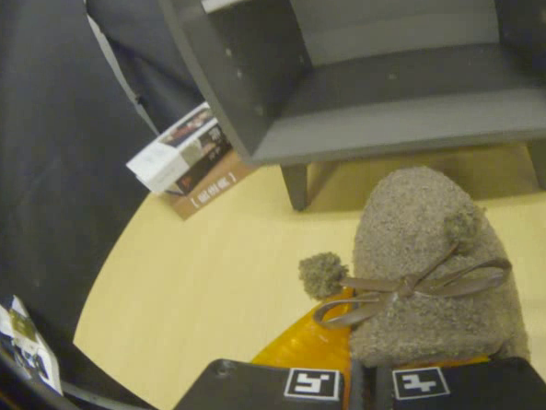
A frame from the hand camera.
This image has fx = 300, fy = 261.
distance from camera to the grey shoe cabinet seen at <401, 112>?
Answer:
Estimated at 140 mm.
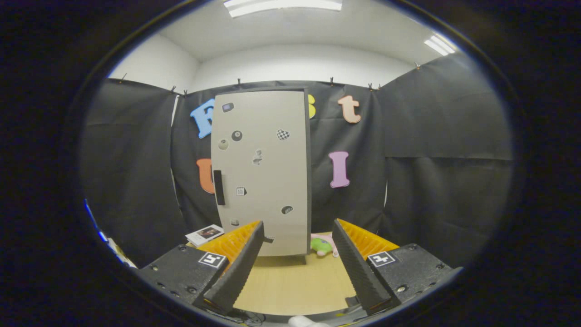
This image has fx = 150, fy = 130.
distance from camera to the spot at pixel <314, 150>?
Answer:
Estimated at 1157 mm.
